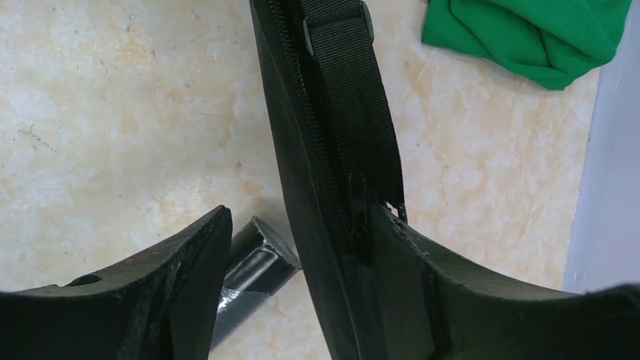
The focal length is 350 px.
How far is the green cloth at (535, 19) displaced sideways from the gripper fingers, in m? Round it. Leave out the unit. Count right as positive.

0.22

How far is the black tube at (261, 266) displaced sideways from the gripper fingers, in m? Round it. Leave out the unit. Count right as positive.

-0.04

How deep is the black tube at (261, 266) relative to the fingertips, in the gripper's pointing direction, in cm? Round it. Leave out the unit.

5

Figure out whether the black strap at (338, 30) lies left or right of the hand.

right

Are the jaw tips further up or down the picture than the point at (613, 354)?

up

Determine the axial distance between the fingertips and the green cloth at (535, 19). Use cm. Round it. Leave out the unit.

25

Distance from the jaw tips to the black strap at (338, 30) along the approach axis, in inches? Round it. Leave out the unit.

2

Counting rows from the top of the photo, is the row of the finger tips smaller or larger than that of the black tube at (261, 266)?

smaller

